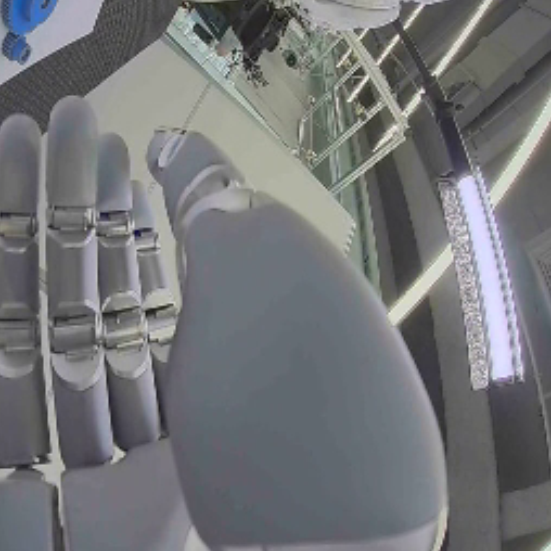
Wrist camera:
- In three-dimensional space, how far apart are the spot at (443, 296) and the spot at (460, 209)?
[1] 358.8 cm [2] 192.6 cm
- [2] 192.6 cm
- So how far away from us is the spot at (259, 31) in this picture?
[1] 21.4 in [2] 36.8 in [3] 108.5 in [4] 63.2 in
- [4] 63.2 in
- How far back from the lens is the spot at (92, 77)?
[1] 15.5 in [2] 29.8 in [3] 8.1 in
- [1] 15.5 in
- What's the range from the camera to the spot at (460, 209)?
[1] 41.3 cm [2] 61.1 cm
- [2] 61.1 cm
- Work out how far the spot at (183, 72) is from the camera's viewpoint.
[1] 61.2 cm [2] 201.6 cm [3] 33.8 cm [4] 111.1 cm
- [4] 111.1 cm
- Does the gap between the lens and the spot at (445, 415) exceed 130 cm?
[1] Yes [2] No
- [1] Yes
